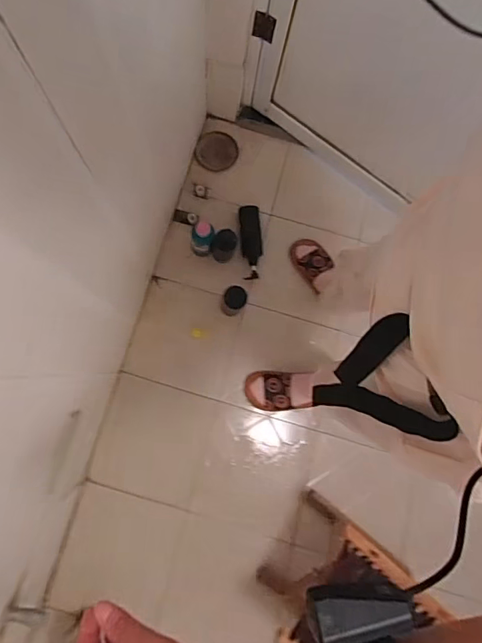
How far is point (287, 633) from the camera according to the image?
3.286 ft

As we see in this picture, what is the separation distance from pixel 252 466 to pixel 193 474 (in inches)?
6.38

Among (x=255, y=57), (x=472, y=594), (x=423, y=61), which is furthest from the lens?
(x=472, y=594)

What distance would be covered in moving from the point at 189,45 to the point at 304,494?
1217mm

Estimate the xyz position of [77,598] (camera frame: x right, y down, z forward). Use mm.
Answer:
(-404, 646, 1216)

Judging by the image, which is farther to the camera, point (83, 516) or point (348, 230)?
point (348, 230)

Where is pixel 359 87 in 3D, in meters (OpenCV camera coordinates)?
(0.316, -0.638, 1.135)

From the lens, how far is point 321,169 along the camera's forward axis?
138.7 centimetres

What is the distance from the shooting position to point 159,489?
129.4 cm

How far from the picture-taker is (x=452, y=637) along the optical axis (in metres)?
0.365

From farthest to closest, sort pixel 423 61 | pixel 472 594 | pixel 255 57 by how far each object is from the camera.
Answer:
pixel 472 594, pixel 255 57, pixel 423 61

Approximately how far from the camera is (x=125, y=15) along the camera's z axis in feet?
3.148

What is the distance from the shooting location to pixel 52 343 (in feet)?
3.999

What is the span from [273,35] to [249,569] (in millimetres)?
1356

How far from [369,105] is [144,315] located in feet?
2.837

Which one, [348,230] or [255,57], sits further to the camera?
[348,230]

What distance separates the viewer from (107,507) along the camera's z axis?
1.263 metres

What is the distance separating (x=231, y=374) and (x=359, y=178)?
2.360ft

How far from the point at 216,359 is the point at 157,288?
0.882ft

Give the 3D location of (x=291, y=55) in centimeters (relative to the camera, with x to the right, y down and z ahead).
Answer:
(13.2, -71.5, 110.1)

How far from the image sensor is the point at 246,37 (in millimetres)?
1073

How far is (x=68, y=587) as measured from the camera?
120.9cm

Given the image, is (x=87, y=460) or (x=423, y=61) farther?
(x=87, y=460)
